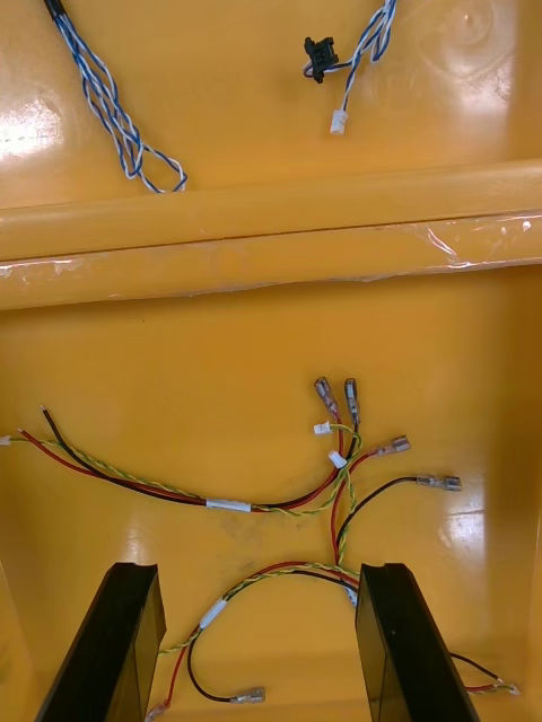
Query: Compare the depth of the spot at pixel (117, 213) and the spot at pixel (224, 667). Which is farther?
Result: The spot at pixel (224, 667)
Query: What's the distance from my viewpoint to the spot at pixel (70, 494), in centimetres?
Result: ~23.4 centimetres
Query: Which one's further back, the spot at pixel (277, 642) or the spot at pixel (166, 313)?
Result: The spot at pixel (277, 642)
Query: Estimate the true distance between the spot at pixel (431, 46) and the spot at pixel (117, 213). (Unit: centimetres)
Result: ~14.7 centimetres
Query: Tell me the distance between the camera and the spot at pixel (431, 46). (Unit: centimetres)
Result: ~18.0 centimetres
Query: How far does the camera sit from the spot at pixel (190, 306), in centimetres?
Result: ~20.8 centimetres
